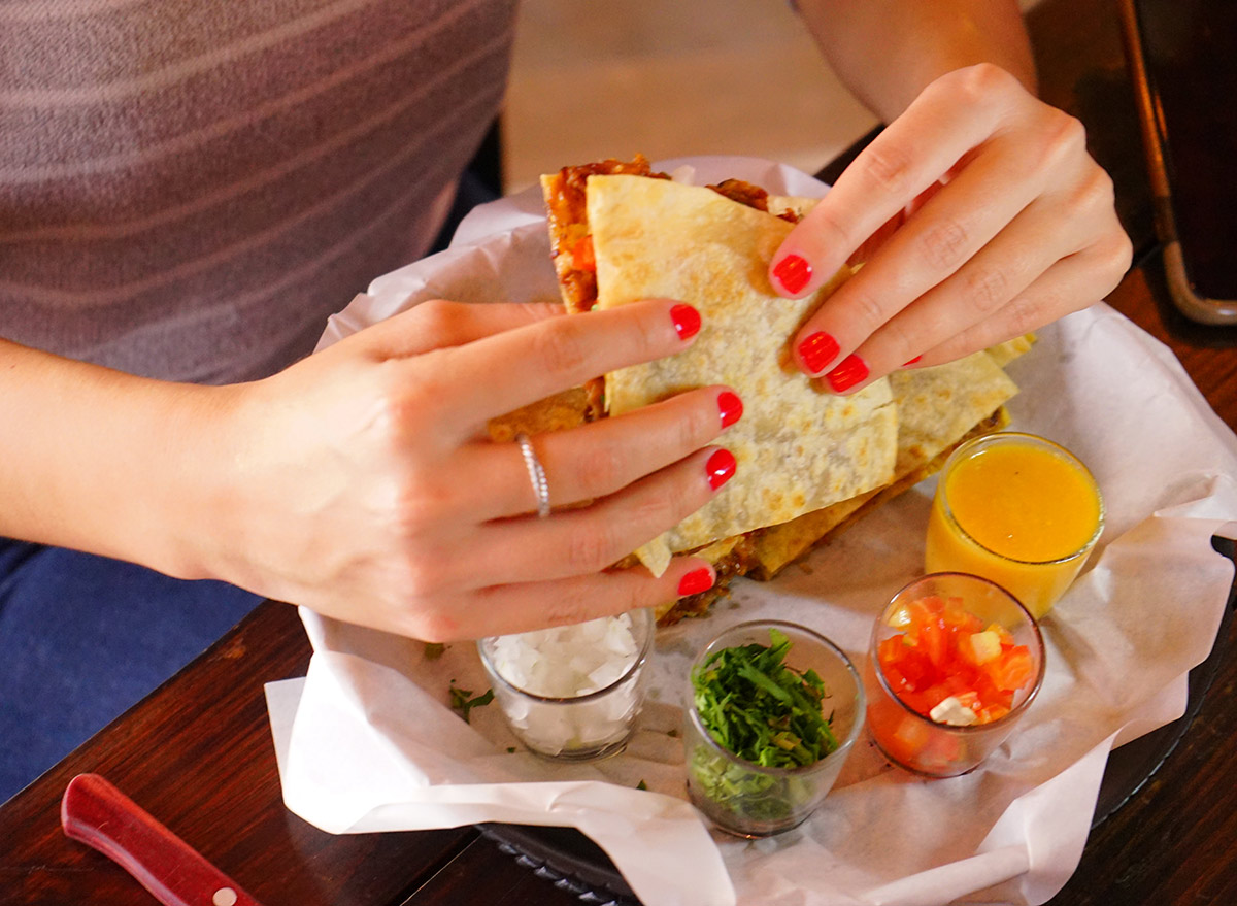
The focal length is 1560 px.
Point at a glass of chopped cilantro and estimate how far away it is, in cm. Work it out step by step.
Location: (768, 725)
Edge pixels: (736, 833), (798, 626)
Size in pixels = √((798 − 736)² + (833 − 626)²) = 216 px
Actual size ≈ 6.0 cm
Distance = focal length × actual size ÷ size in pixels = 1560 × 6.0 ÷ 216 = 43.3 cm
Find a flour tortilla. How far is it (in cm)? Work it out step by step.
Location: (736, 355)
Edge pixels: (632, 176), (817, 506)
Size in pixels = √((817 − 632)² + (506 − 176)²) = 378 px
Actual size ≈ 10.5 cm
Distance = focal length × actual size ÷ size in pixels = 1560 × 10.5 ÷ 378 = 43.3 cm
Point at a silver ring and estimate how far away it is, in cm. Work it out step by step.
Location: (534, 474)
Edge pixels: (521, 431), (546, 515)
Size in pixels = √((546 − 521)² + (515 − 431)²) = 88 px
Actual size ≈ 2.1 cm
Distance = focal length × actual size ÷ size in pixels = 1560 × 2.1 ÷ 88 = 37.2 cm
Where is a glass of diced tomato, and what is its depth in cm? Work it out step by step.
Location: (951, 672)
Edge pixels: (911, 769), (985, 580)
Size in pixels = √((985 − 911)² + (769 − 580)²) = 203 px
Actual size ≈ 5.9 cm
Distance = focal length × actual size ÷ size in pixels = 1560 × 5.9 ÷ 203 = 45.3 cm
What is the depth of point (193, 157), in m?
0.478
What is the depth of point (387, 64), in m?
0.502
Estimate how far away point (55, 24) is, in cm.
43.8
